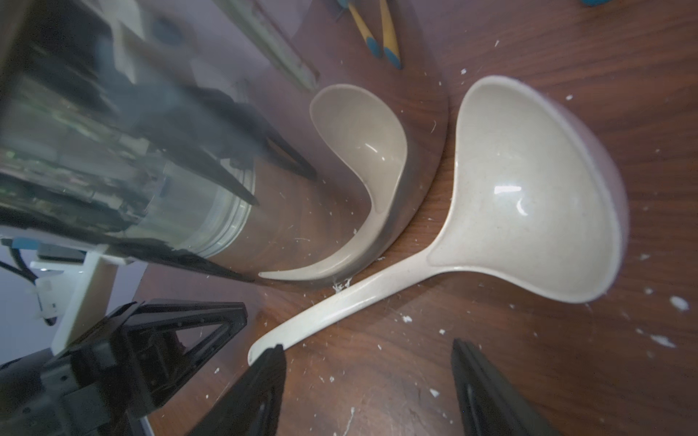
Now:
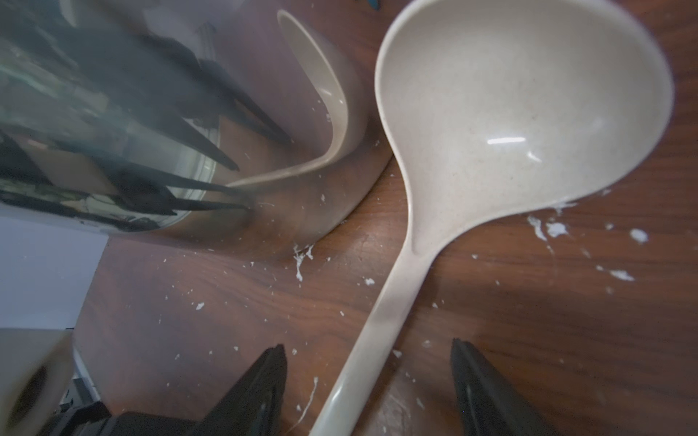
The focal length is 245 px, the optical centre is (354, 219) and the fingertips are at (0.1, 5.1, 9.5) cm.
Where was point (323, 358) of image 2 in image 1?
[359, 389]
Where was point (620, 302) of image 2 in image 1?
[662, 367]
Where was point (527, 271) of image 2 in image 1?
[566, 326]
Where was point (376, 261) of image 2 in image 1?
[413, 300]
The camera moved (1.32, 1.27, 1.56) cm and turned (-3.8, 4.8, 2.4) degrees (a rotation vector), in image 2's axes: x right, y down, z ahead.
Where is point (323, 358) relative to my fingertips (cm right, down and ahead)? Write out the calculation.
In image 1: (359, 389)
Lens distortion: small
With the camera's turn undone = (359, 389) rotated by (3.8, -4.8, -2.4) degrees = (345, 366)
Shift in x = 345 - 323 = 22 px
Pixels from centre = 345 - 354 = -9 px
Depth = (focal length × move right - pixels from centre × move ahead) / shift = (245 × 1.32 - (-9) × 1.56) / 22 = (323.4 - (-14.04)) / 22 = 337.44 / 22 = 15.3 cm
Right of the camera ≈ -2.0 cm
Down from the camera ≈ 8.1 cm
Offset = (right, down, depth) - fingertips = (-2.0, 8.1, 15.3) - (0.1, 5.1, 9.5) = (-2.1, 3.0, 5.8) cm
Between the fingers? no
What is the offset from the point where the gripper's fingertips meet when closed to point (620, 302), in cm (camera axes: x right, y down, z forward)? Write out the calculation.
In image 1: (662, 367)
Lens distortion: small, but non-square pixels can throw off triangulation
Estimated depth ≈ 8.6 cm
Right of the camera = (x - centre x) × depth / focal length = (620 - 354) × 8.6 / 245 = 9.3 cm
Down from the camera = (y - centre y) × depth / focal length = (302 - 219) × 8.6 / 245 = 2.9 cm
Offset = (right, down, depth) - fingertips = (9.3, 2.9, 8.6) - (0.1, 5.1, 9.5) = (9.2, -2.2, -0.9) cm
Between the fingers? no
